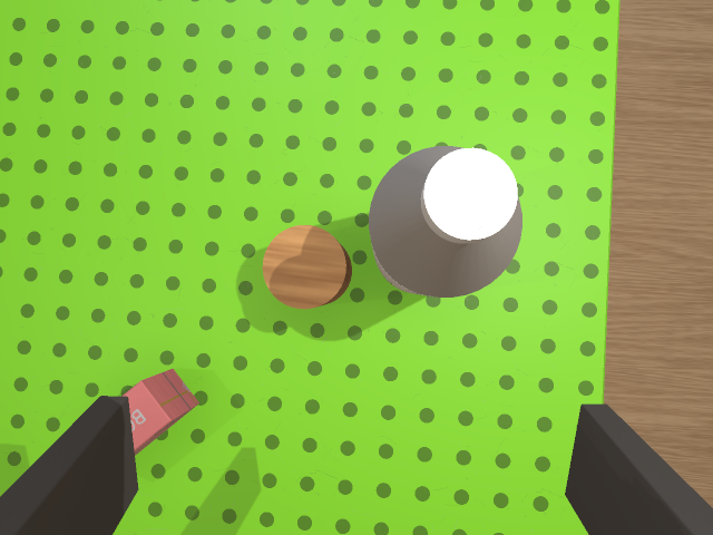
- From the bottle at (455,212), how far is pixel (195,216)? Report lengths in m.
- Around 0.270 m
- Depth estimate for pixel (312,287), please. Report lengths in m.
- Around 0.306 m
- Which one's nearer, the bottle at (455,212) or pixel (237,39)?
- The bottle at (455,212)
- What's the depth to pixel (710,482)? Report lengths in m.
- Around 0.932 m
- If I'm looking through this camera, how far away is the cylinder at (306,268)? Report lengths in m.
- Around 0.307 m
- Range to pixel (195,216)? Report lengths in m.
- Around 0.375 m
- Between pixel (145,372) and the cylinder at (306,268), how far is it? Report lengths in m.
- Around 0.167 m
- Give the 3D distance separating pixel (611,389) and pixel (710,482). Report lengths in m.
- Around 0.253 m
